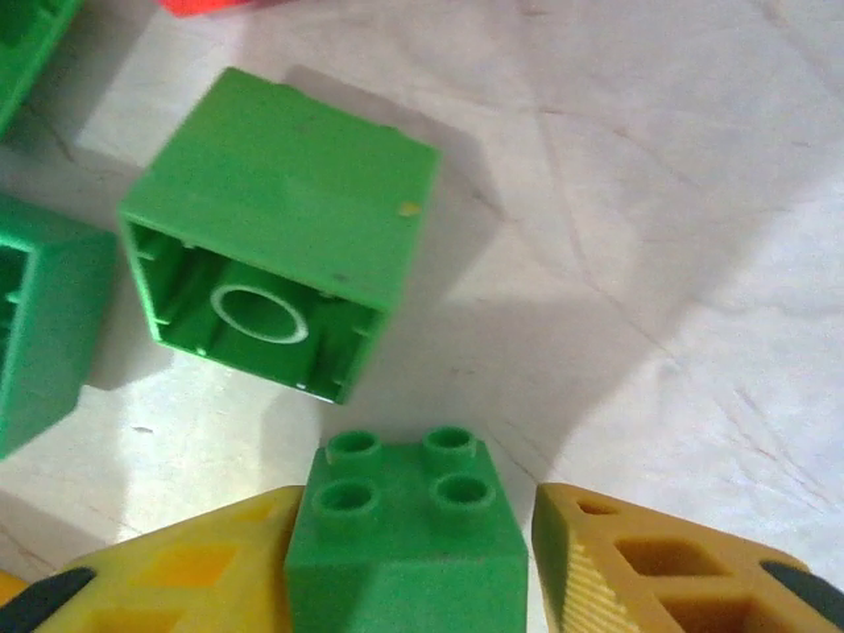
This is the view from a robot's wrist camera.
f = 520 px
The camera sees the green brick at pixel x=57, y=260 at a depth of 67 millimeters.
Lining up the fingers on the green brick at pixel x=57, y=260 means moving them 48 millimeters to the left and 50 millimeters up.
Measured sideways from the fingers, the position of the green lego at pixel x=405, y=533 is 3 millimeters to the left.
